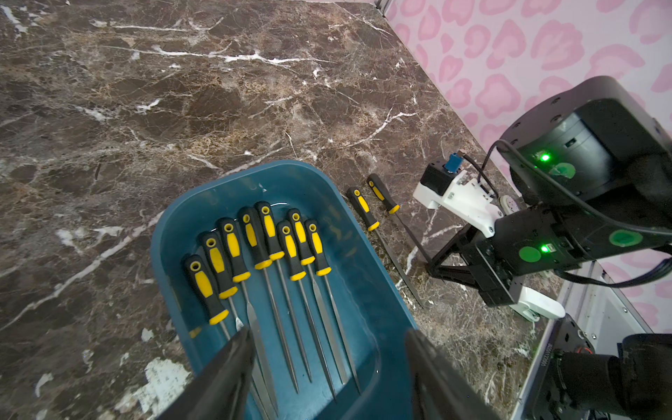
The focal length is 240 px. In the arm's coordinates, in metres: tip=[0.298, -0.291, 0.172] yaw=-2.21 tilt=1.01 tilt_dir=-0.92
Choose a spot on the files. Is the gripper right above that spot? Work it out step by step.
Files: at (268, 233)
Spot straight below the gripper: (262, 342)
Offset right in the picture ≈ -0.008 m (as if seen from straight overhead; perspective puts the point's pixel right of the landing spot)
Offset up in the picture ≈ 0.096 m
Picture right, in the arm's axes = (cos(yaw), sin(yaw)) = (cos(-2.21), sin(-2.21)) = (-0.597, -0.803)
Picture up, in the arm's axes = (-sin(yaw), cos(yaw)) = (0.803, -0.597)
Move = offset right × picture right + offset up × picture up = -0.008 × (-0.597, -0.803) + 0.096 × (0.803, -0.597) = (0.082, -0.051) m
Goal = tip + move = (0.298, -0.291) + (0.082, -0.051) = (0.380, -0.342) m
Length of the move = √(0.082² + (-0.051)²) = 0.097 m
Lined up (within 0.02 m)? 0.097 ≥ 0.02, so no
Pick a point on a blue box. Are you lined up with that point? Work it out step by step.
Blue box: at (174, 233)
Spot straight below the gripper: (262, 342)
Offset right in the picture ≈ -0.087 m
Offset up in the picture ≈ 0.075 m
Picture right, in the arm's axes = (cos(yaw), sin(yaw)) = (cos(-2.21), sin(-2.21)) = (-0.597, -0.803)
Picture up, in the arm's axes = (-sin(yaw), cos(yaw)) = (0.803, -0.597)
Move = offset right × picture right + offset up × picture up = -0.087 × (-0.597, -0.803) + 0.075 × (0.803, -0.597) = (0.112, 0.025) m
Goal = tip + move = (0.298, -0.291) + (0.112, 0.025) = (0.410, -0.266) m
Length of the move = √(0.112² + 0.025²) = 0.115 m
Lined up (within 0.02 m)? 0.115 ≥ 0.02, so no
